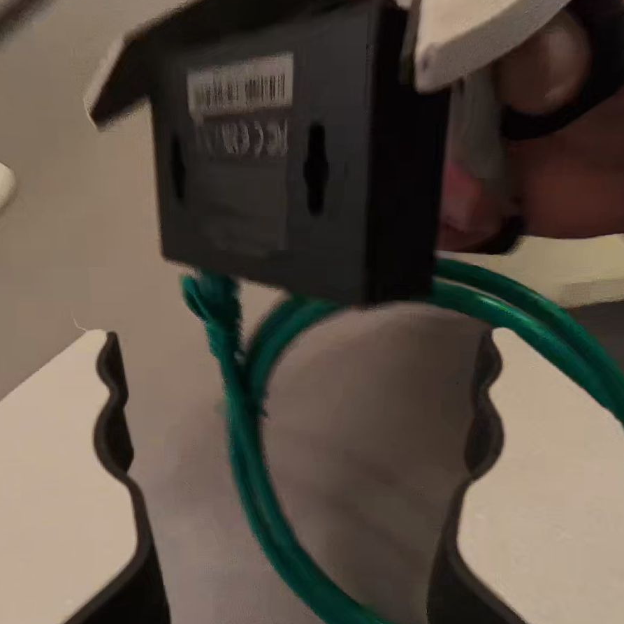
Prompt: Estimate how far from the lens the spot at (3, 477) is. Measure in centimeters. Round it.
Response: 8

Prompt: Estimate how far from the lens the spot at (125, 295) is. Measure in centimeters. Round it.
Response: 32

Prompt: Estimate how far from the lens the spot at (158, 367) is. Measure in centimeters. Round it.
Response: 29

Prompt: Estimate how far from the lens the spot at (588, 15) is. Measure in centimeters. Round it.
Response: 13

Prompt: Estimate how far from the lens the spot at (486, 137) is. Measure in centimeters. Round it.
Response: 15

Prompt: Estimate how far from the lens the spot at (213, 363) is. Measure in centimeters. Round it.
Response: 28

